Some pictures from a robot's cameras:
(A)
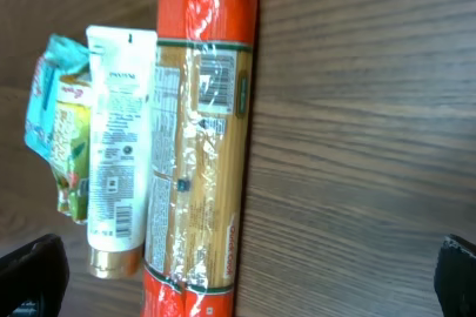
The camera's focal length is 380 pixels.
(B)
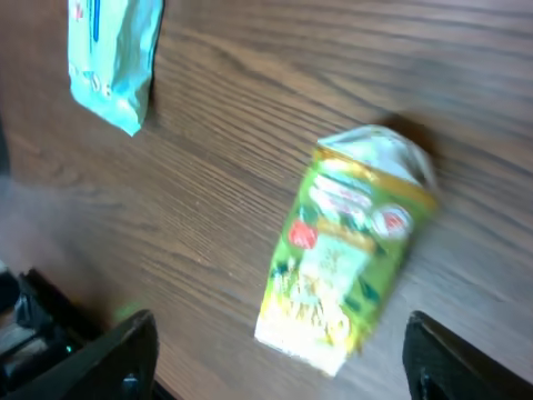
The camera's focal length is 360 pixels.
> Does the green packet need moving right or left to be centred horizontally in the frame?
left
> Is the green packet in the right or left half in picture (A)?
left
